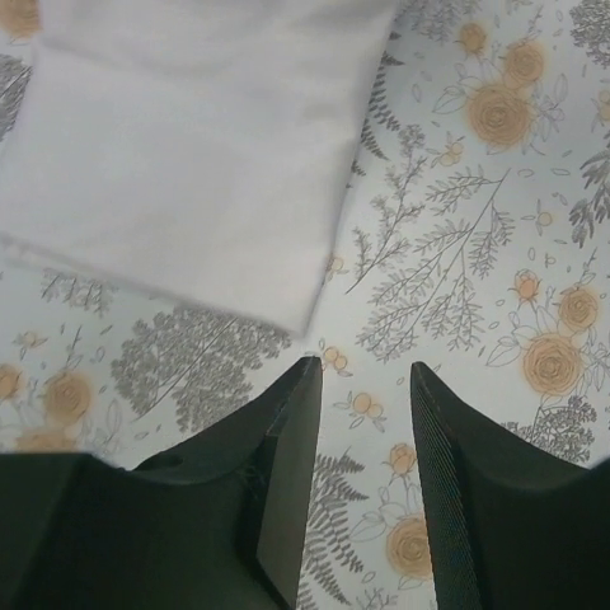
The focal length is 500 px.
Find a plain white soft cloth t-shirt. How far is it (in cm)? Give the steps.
Position in the image: (179, 153)
Opposite edges: (32, 76), (348, 167)
Size in pixels = √((348 - 32)² + (167 - 76)²) = 329 px
Physical size ≈ 20.9 cm
Depth = focal length × physical size / size in pixels = 500 × 20.9 / 329 = 31.8 cm
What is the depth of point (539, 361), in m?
0.33
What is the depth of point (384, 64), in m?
0.33
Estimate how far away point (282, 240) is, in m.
0.32
